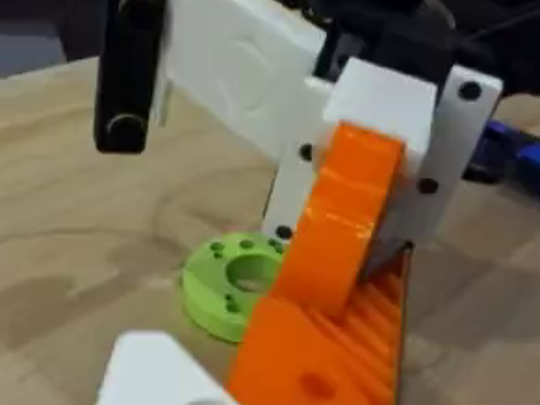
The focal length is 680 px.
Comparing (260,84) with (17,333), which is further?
(17,333)

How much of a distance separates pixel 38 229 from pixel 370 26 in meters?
0.310

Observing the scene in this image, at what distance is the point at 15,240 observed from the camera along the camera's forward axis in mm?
443

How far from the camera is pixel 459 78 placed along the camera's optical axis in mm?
213

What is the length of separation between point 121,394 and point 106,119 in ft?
0.688

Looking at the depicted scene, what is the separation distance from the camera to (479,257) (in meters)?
0.474

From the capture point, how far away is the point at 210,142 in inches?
22.55

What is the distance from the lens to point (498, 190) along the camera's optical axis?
55.5 cm

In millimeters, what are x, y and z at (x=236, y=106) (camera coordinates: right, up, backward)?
(-12, 35, -250)

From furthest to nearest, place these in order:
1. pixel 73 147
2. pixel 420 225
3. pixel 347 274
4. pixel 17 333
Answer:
pixel 73 147 > pixel 17 333 > pixel 420 225 > pixel 347 274

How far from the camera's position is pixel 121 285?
1.360 feet

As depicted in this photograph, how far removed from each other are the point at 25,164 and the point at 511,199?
0.383 metres

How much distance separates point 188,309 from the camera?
1.293 ft

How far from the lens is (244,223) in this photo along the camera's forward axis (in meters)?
0.479

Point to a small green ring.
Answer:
(232, 275)

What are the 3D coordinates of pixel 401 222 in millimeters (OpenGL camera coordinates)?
(42, -6, -214)

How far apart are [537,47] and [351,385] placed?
7.31 inches

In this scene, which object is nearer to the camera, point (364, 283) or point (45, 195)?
point (364, 283)
